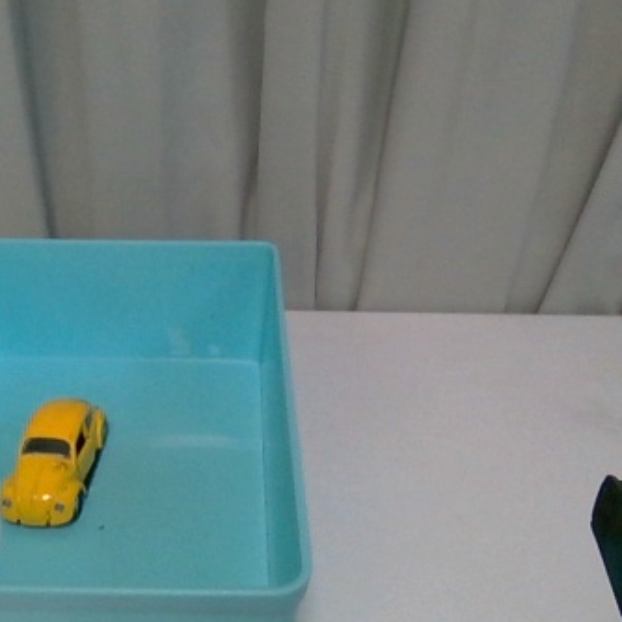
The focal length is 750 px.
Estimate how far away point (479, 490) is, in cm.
47.0
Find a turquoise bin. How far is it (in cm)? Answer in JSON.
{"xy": [282, 412], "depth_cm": 37.2}
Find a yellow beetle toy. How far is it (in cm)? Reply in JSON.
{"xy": [54, 459], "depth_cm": 42.1}
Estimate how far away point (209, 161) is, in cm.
57.4
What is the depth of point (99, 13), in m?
0.524
